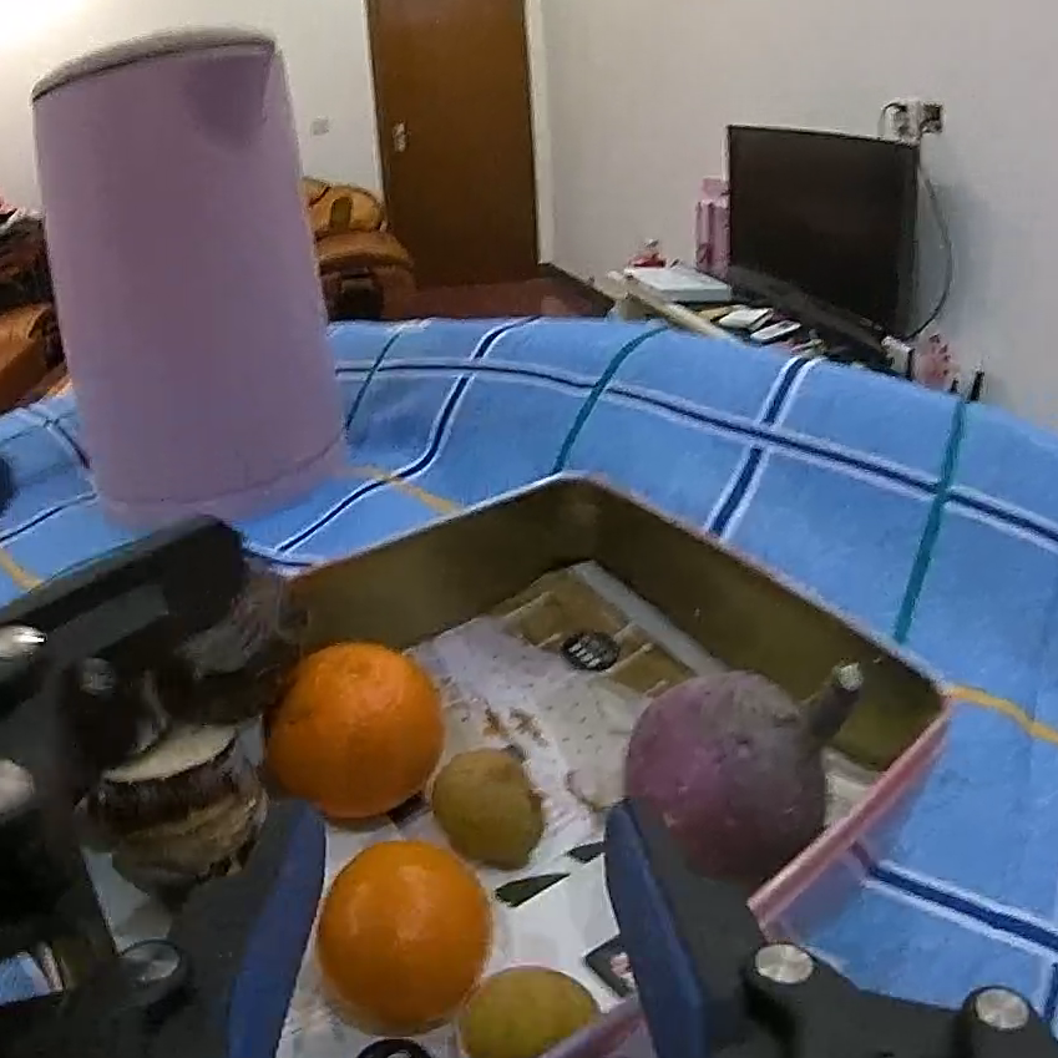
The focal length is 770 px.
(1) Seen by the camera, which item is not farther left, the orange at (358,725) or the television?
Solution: The television
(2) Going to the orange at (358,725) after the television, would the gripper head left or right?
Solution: Left
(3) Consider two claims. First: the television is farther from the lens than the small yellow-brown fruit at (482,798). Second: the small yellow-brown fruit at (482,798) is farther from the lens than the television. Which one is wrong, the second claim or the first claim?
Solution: The second claim
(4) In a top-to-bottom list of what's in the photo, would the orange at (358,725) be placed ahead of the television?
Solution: No
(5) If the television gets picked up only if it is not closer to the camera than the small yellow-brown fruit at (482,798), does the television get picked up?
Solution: Yes
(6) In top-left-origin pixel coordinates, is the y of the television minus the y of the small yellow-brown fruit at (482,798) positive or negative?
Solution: Negative
